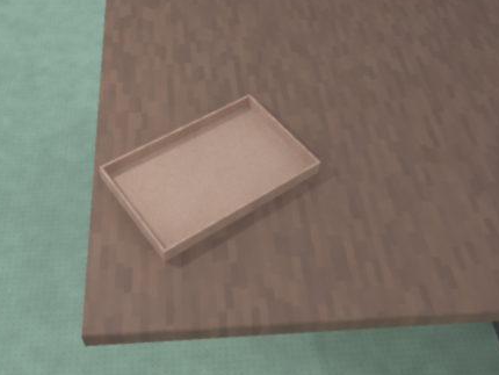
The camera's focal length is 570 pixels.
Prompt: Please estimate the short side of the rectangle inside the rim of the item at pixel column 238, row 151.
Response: 151 millimetres.

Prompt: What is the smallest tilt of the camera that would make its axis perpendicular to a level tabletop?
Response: 38 deg.

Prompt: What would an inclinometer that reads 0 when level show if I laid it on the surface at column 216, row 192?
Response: 0 deg.

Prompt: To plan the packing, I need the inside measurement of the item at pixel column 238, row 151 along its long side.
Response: 241 millimetres.

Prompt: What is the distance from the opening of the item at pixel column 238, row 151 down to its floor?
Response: 19 millimetres.

